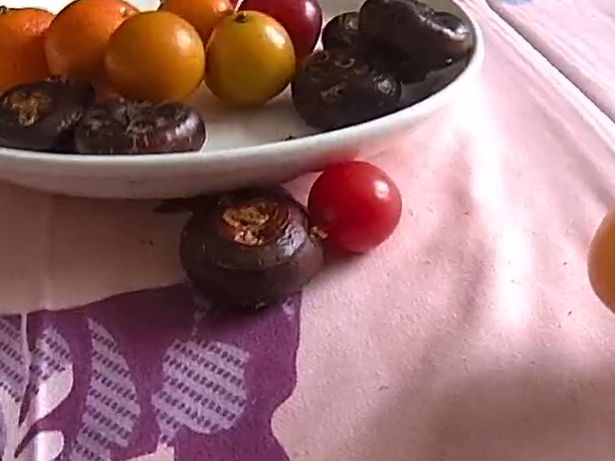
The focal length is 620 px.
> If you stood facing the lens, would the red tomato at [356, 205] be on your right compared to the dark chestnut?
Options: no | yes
no
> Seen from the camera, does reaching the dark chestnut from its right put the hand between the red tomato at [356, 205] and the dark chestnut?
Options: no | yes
yes
